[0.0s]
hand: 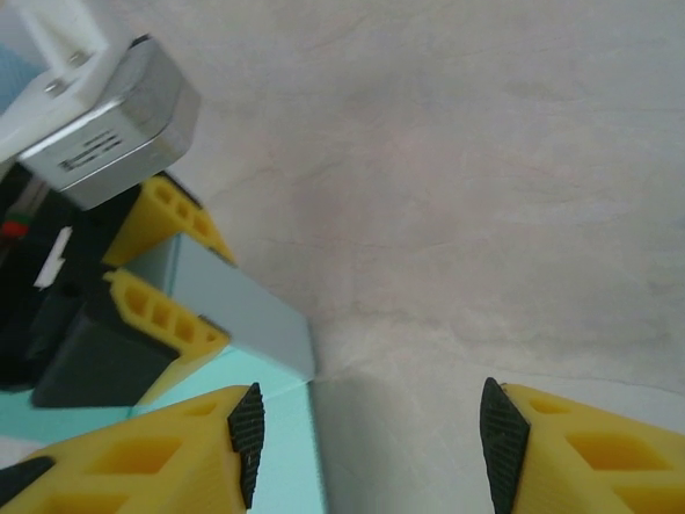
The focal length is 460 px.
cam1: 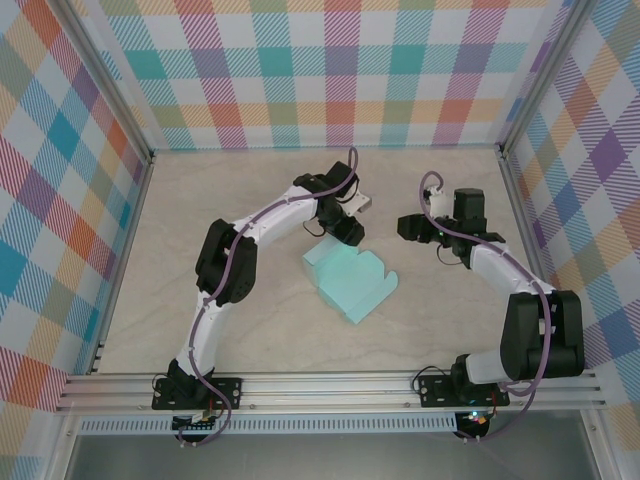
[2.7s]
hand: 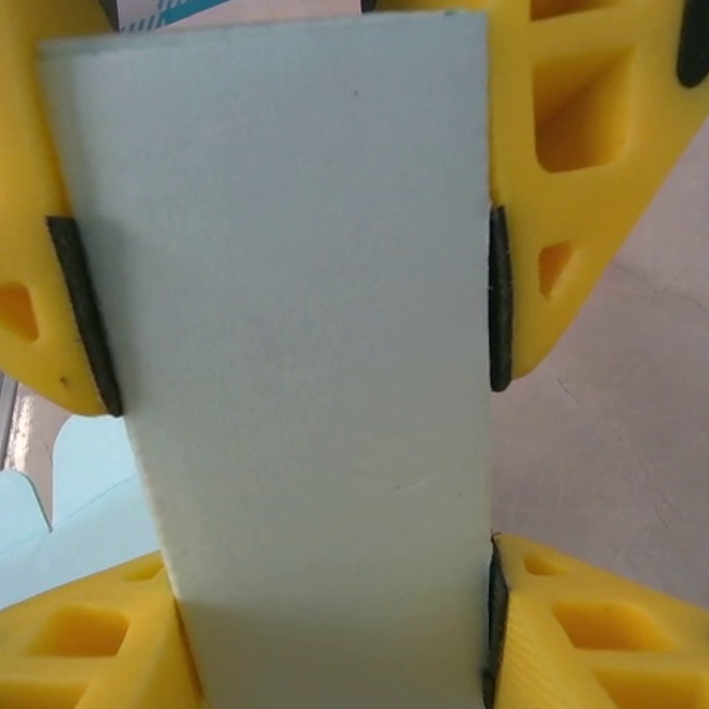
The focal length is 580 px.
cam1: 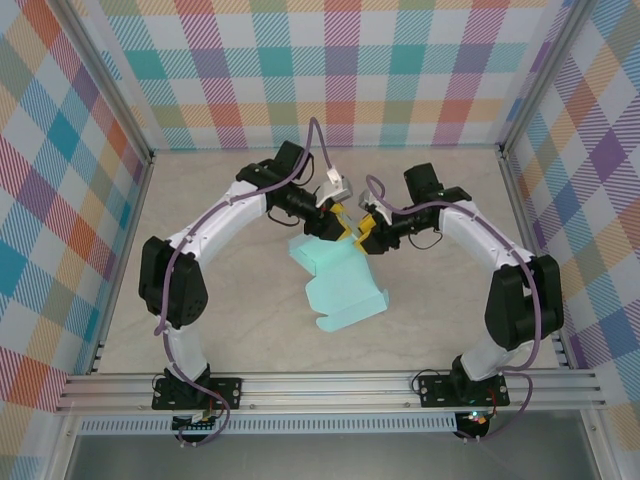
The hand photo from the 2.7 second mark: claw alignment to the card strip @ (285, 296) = 0.7 cm left, 5.2 cm up
